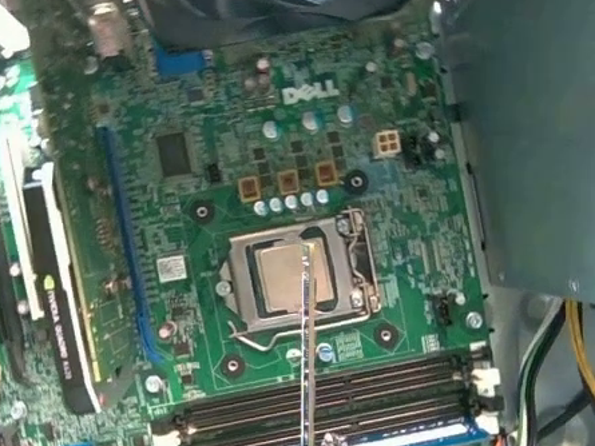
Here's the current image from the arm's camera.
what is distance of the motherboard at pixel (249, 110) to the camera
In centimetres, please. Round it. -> About 26 cm
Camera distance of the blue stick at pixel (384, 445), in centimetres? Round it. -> About 23 cm
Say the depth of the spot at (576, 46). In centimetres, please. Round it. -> About 17 cm
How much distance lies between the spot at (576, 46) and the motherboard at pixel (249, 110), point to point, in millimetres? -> About 140 mm
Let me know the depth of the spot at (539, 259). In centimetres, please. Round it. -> About 22 cm
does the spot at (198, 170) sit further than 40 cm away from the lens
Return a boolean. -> False
